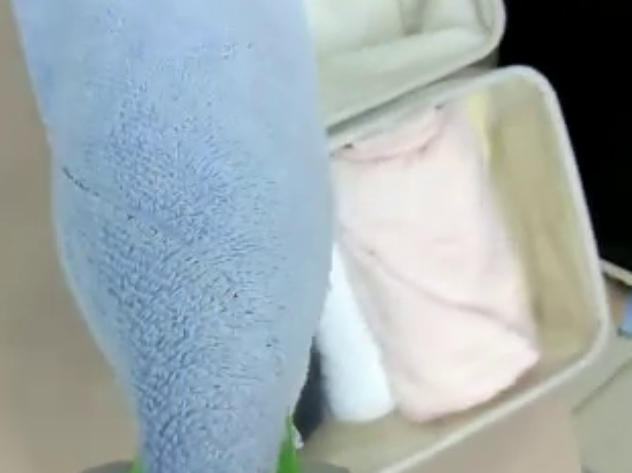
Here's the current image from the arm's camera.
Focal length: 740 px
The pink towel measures 4.1 in across.
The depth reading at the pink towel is 17.4 in.
